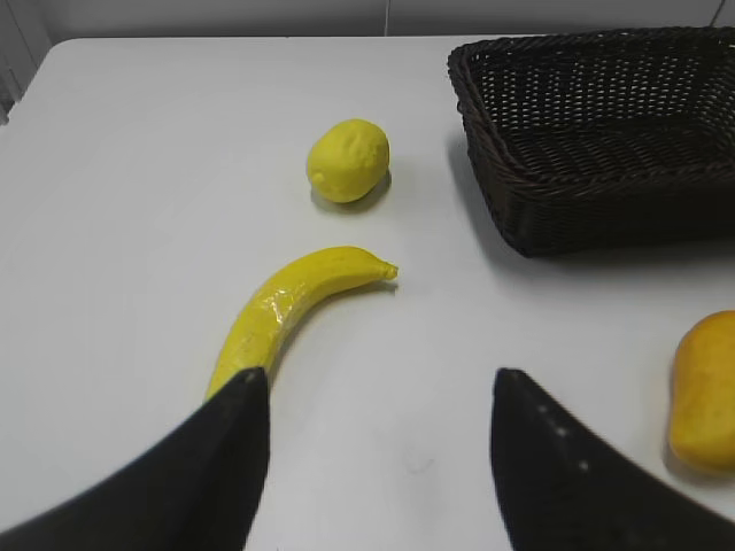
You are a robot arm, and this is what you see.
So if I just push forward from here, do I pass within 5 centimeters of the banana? No.
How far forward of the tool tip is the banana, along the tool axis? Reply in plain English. 24.9 centimeters or so.
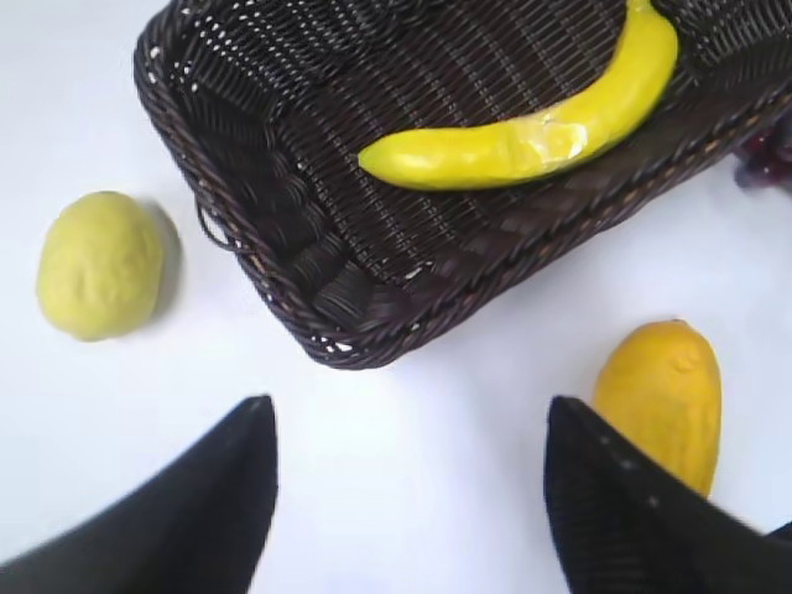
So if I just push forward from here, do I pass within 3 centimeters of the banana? No.
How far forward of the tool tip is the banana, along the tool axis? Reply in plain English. 22.2 centimeters or so.
